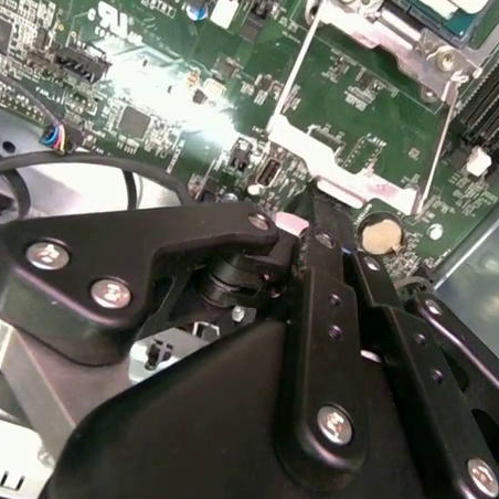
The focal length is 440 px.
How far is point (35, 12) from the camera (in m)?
0.16
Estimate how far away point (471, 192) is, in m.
0.20
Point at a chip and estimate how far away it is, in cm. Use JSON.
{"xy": [134, 123], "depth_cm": 18.4}
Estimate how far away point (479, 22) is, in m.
0.16
